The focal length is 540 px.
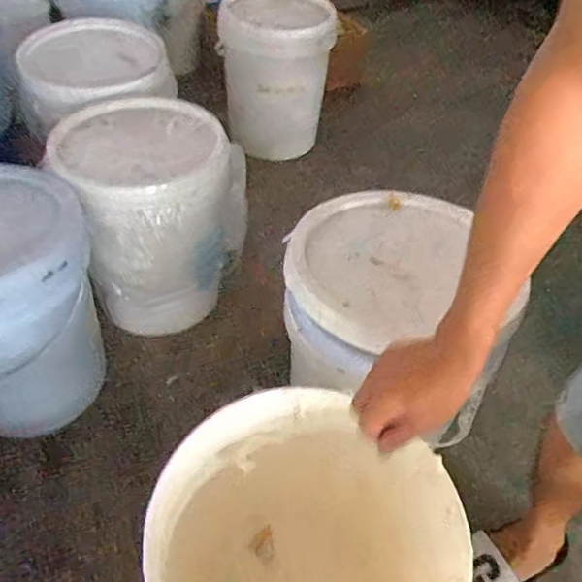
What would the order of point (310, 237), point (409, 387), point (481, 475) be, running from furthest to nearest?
1. point (481, 475)
2. point (310, 237)
3. point (409, 387)

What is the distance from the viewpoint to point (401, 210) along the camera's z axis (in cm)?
83.3

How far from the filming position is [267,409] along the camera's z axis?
2.124 ft

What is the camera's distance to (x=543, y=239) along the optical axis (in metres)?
0.440

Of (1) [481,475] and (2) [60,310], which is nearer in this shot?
(2) [60,310]

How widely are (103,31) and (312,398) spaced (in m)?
1.060

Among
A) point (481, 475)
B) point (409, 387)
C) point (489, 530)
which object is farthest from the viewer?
point (481, 475)

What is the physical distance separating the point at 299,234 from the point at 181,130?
0.406m

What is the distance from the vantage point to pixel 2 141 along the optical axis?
55.10 inches

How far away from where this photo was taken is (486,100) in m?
2.066

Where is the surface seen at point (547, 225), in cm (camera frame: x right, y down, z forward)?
(20.5, -5.2, 43.5)

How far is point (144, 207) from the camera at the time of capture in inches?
34.38

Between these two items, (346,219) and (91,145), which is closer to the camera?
(346,219)

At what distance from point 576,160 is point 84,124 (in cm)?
86.9

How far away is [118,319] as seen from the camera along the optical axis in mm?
1072

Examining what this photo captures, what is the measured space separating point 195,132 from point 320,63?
53.2 cm

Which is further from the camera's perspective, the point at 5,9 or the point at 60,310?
the point at 5,9

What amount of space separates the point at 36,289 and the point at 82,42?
773 mm

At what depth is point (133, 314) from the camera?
3.435ft

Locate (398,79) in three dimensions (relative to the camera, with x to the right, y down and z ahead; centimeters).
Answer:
(39.3, -77.7, 199.7)

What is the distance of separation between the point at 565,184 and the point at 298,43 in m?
1.041

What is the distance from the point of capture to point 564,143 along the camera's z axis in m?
0.401

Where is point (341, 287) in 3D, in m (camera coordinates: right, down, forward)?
(0.065, -0.004, 0.695)
